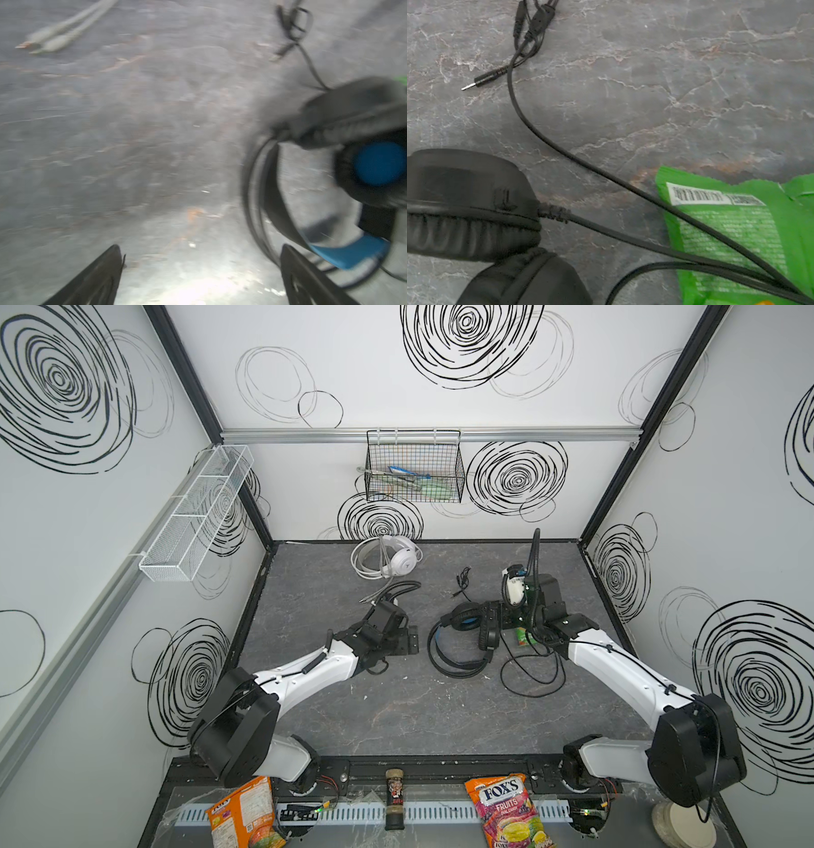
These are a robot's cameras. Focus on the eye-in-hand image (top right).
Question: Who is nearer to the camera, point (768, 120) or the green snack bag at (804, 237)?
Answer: the green snack bag at (804, 237)

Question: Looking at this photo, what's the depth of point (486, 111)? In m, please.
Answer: 0.27 m

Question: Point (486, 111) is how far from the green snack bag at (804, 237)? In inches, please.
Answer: 8 in

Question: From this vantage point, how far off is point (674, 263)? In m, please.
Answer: 0.24 m

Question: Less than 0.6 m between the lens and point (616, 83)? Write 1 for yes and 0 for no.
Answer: 1

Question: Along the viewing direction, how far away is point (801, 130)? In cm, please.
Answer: 30 cm

